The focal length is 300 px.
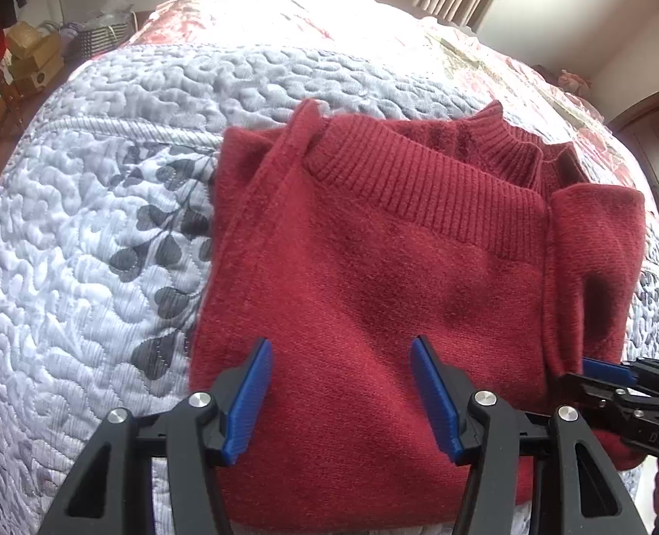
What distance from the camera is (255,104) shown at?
0.683 feet

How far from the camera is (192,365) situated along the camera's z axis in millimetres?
128

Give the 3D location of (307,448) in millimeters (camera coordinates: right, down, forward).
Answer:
(-12, 90, 128)

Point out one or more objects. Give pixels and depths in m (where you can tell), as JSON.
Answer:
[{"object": "red sweater", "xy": [366, 283], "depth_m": 0.177}, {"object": "quilted bedspread", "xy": [74, 225]}]

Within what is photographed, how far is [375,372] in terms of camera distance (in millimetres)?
157

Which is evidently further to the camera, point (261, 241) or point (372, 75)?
point (372, 75)

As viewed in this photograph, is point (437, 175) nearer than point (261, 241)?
No

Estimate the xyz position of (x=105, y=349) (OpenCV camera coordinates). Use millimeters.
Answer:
(-131, 48, 132)

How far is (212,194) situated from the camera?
0.184 metres

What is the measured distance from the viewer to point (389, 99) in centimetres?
22.1

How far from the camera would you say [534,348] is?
0.543 ft

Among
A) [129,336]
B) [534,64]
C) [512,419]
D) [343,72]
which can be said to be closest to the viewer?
[512,419]

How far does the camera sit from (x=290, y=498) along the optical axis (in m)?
0.117

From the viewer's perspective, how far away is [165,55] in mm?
211

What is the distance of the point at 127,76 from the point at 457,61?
0.898m

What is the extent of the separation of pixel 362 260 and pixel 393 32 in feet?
2.858

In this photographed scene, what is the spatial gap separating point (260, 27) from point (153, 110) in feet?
1.995

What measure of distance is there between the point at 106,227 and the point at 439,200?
9.14 inches
